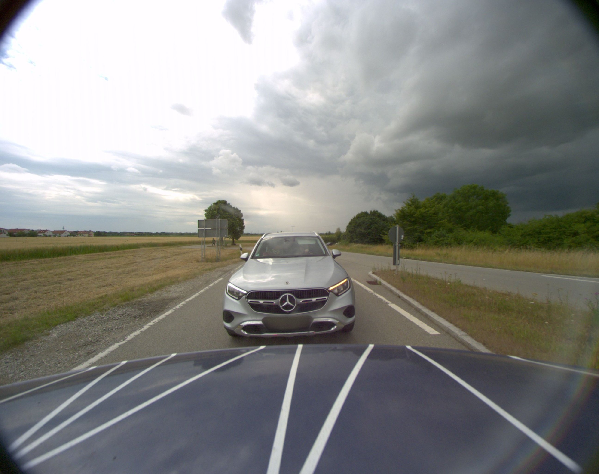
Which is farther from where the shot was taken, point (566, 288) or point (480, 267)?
point (480, 267)

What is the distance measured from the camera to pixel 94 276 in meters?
9.94

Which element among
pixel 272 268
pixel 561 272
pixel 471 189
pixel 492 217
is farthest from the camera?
pixel 471 189

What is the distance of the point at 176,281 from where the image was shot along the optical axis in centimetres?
840

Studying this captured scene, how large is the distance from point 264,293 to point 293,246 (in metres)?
1.77

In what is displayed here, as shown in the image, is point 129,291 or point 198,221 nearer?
point 129,291

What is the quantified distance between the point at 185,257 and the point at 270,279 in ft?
60.3

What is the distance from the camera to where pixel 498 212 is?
23775mm

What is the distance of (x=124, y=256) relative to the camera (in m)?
19.4

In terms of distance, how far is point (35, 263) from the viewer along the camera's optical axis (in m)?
14.3

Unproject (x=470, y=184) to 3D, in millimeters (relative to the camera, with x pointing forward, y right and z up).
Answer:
(26190, 21156, 6788)

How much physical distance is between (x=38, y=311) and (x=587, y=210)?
3601 centimetres

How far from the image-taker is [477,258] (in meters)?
13.5

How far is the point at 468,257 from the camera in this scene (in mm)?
13920

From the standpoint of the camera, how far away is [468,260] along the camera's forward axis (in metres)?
13.8

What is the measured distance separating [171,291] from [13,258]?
60.1ft

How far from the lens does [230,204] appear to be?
38.7 metres

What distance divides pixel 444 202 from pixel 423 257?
16.6 metres

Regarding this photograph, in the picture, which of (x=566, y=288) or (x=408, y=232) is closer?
(x=566, y=288)

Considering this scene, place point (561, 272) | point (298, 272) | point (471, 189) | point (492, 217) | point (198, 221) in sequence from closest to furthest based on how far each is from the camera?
point (298, 272) → point (561, 272) → point (198, 221) → point (492, 217) → point (471, 189)

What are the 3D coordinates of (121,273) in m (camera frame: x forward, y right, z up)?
(10.73, -9.12, -1.75)

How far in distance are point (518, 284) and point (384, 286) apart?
4900 millimetres

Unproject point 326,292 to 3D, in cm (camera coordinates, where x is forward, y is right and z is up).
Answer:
(271, 34, -68)
